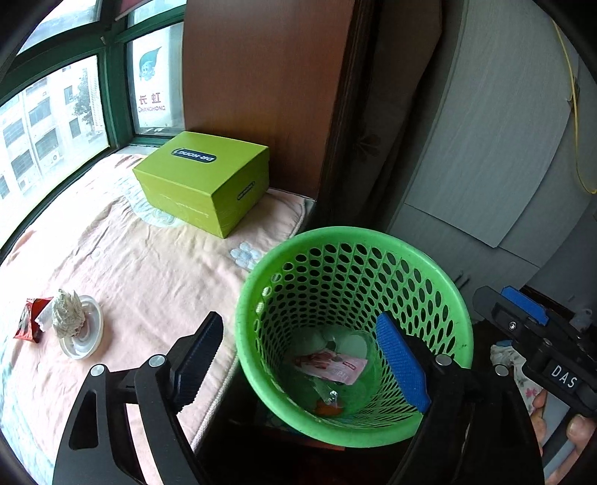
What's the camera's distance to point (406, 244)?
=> About 299 millimetres.
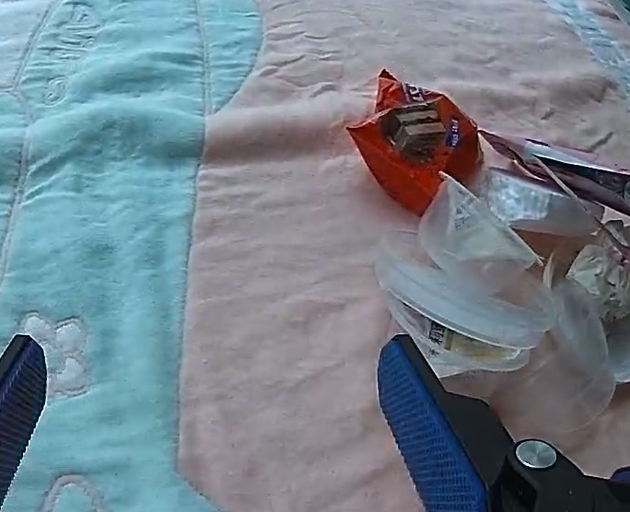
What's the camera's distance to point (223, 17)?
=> About 358 millimetres.
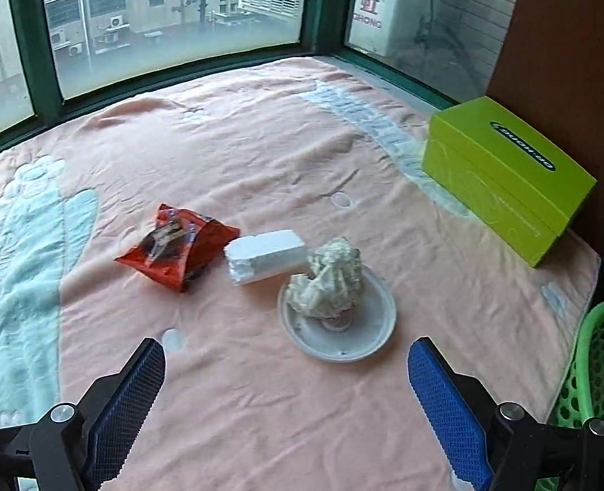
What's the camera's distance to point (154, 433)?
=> About 205 millimetres.
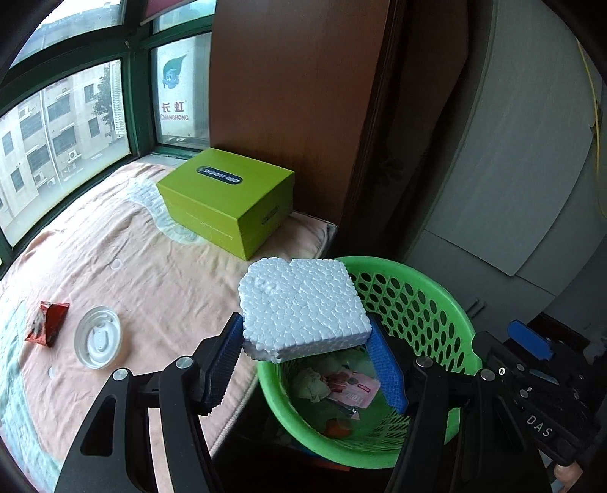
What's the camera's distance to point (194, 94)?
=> About 701 millimetres.
